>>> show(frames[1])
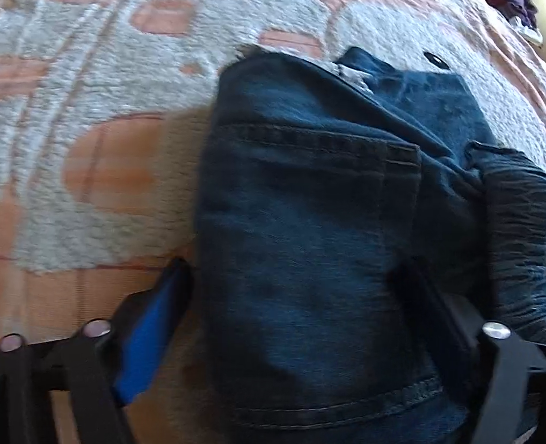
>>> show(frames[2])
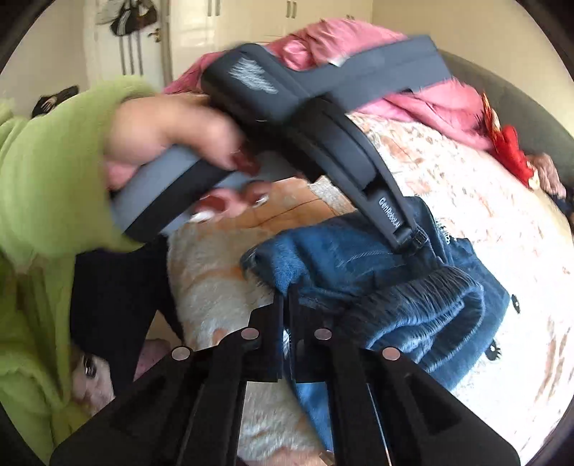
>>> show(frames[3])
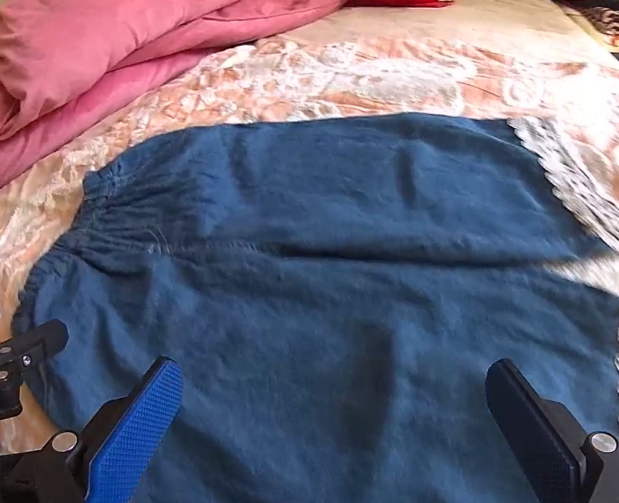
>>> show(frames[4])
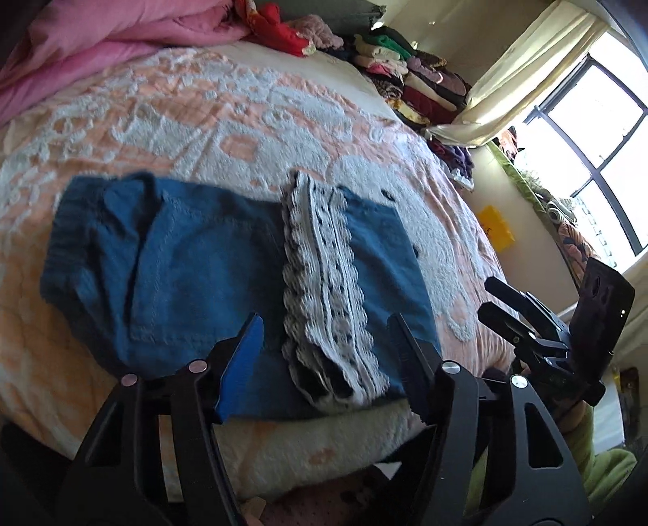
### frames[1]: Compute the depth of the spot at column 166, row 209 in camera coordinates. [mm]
131

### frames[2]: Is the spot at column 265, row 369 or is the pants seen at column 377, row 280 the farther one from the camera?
pants seen at column 377, row 280

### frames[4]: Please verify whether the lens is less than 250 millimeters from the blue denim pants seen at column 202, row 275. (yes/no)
Yes

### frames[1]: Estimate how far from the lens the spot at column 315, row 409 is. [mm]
77

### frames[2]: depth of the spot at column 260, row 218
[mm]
232

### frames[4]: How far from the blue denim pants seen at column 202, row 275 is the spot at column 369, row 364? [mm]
136

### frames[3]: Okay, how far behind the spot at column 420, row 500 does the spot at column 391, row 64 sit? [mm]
365

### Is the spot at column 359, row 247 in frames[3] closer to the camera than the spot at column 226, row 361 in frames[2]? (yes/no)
No

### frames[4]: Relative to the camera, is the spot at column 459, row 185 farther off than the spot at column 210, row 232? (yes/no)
Yes

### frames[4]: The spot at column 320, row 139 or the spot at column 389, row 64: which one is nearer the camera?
spot at column 320, row 139

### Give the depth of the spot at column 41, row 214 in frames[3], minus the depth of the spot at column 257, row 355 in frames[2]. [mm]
307

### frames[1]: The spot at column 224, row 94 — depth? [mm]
122

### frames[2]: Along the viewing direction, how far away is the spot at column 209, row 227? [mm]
234

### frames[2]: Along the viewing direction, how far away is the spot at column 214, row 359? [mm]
64

